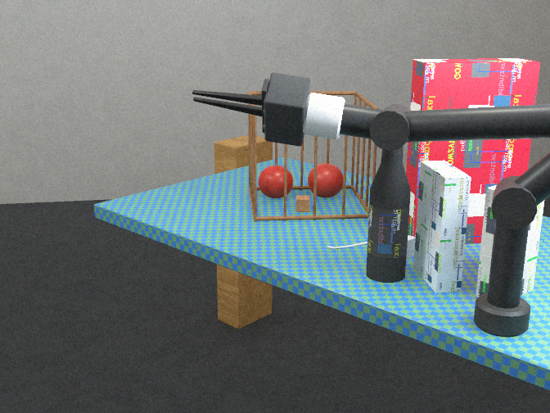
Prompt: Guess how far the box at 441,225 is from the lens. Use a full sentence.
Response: The depth of the box at 441,225 is 3.2 ft.

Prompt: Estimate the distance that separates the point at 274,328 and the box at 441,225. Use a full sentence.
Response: The Euclidean distance from the point at 274,328 to the box at 441,225 measures 5.9 ft.

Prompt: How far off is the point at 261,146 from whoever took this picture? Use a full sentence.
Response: The point at 261,146 is at a depth of 8.5 ft.

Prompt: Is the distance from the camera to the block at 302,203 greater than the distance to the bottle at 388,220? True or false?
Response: True

